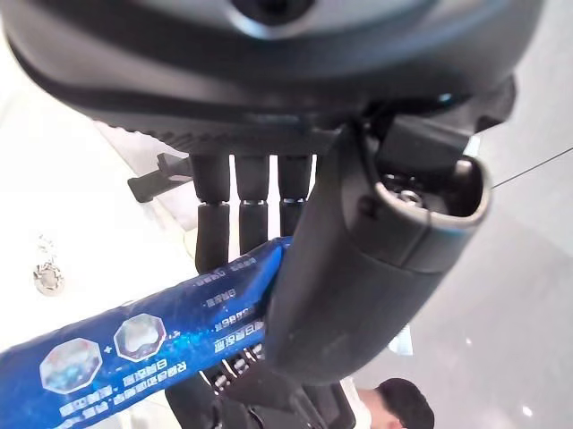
In this photo, of the spot at (198, 162) and the spot at (325, 248), the one closer to the camera is the spot at (325, 248).
From the lens, the spot at (417, 175) is about 5.6 centimetres away.
Looking through the camera, the spot at (337, 299) is about 6.7 centimetres away.
From the viewpoint of this photo, the spot at (325, 270) is 6.5 centimetres away.
The depth of the spot at (360, 216) is 5.5 centimetres.
Measured point to point, the spot at (360, 216) and the spot at (198, 162) are 9.2 centimetres apart.
The distance from the spot at (325, 270) to the spot at (403, 232) is 2.0 centimetres.
